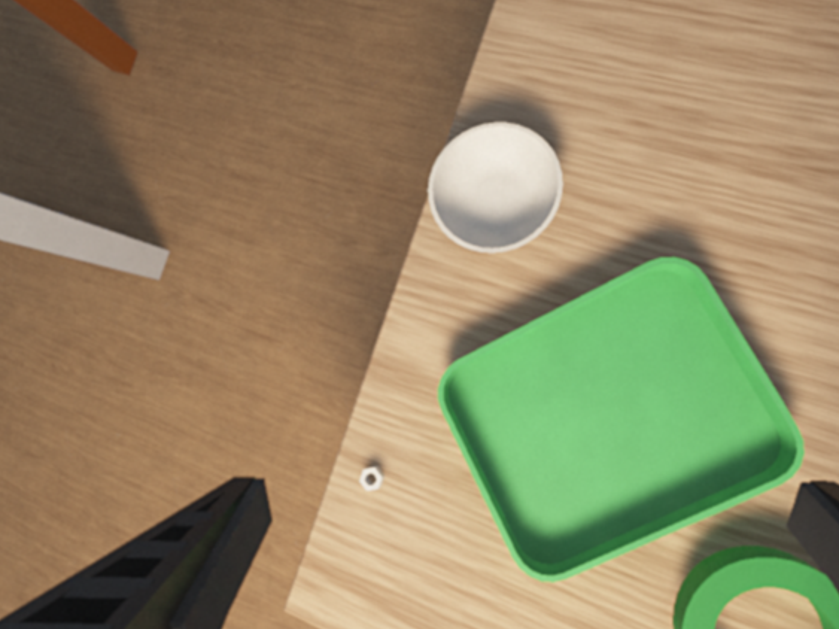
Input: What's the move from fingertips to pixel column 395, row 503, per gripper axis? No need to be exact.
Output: left: 6 cm, then down: 22 cm, then forward: 24 cm
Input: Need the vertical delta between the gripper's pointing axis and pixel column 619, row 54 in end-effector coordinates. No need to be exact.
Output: up: 11 cm
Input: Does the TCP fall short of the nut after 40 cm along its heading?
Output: no
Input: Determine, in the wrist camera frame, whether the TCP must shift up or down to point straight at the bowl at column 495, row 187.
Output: up
